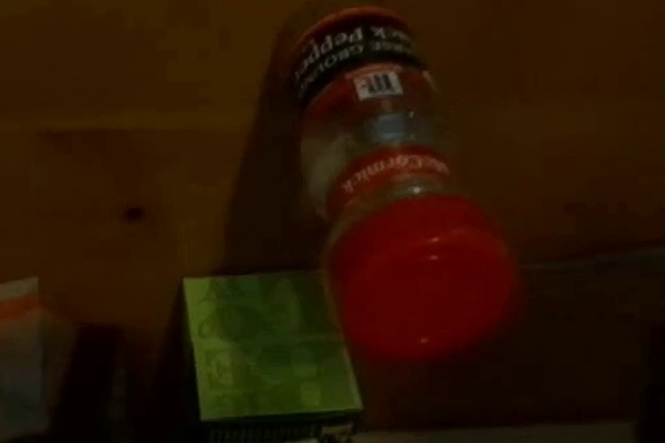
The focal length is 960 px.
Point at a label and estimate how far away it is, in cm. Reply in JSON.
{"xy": [358, 39], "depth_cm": 34.4}
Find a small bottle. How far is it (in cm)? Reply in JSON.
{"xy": [423, 278], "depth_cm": 26.8}
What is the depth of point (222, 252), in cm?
45.1
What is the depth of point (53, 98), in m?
0.383
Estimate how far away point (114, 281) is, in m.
0.459
